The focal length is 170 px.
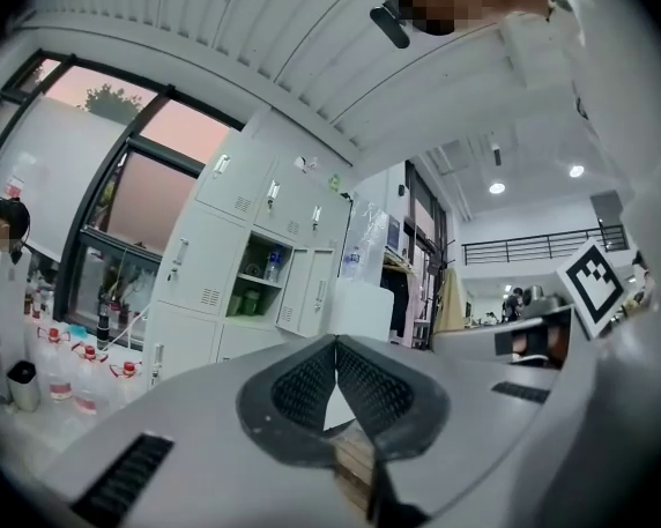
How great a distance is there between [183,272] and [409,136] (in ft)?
6.65

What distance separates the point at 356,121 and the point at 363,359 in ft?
6.90

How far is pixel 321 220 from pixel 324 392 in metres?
1.02

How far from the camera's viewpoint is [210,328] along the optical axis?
0.65 metres

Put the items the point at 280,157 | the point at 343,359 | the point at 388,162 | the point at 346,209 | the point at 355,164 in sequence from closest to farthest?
the point at 343,359 → the point at 280,157 → the point at 346,209 → the point at 388,162 → the point at 355,164

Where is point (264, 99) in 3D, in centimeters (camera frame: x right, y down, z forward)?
(-61.2, -149.3, 114.8)

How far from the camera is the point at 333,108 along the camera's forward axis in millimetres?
1372

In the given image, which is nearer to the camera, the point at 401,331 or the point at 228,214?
the point at 228,214

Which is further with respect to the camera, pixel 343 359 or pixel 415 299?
pixel 415 299

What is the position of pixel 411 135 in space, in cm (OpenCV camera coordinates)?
(79.7, -123.1, 134.7)

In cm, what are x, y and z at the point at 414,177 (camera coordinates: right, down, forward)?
(208.1, -211.6, 376.2)

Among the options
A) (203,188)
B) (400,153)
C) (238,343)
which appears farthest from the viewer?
(400,153)

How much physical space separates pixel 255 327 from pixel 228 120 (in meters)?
1.89

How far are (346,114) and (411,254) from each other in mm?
2690

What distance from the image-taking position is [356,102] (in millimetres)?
1267

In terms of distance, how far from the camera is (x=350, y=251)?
116.1 cm

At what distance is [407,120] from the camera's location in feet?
4.40

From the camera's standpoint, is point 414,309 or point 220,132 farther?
point 414,309

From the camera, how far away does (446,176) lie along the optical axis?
4.16m

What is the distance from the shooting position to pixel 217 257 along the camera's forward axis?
681 mm

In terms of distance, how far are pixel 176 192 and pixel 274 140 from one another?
95.2 centimetres

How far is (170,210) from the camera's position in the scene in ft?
3.45

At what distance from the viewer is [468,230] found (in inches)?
202.97
